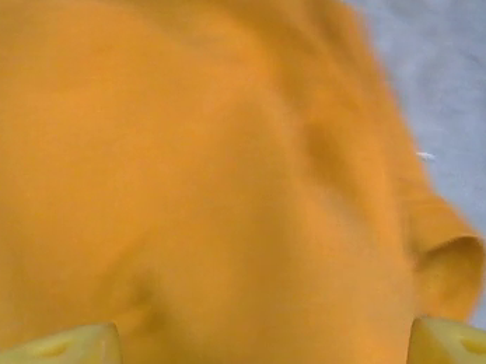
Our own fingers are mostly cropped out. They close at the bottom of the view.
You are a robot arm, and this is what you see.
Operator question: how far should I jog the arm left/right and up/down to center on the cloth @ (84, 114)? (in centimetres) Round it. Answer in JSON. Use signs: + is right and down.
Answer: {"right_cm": -6, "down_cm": 0}
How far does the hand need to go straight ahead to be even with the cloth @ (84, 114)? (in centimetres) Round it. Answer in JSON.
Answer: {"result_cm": 10}
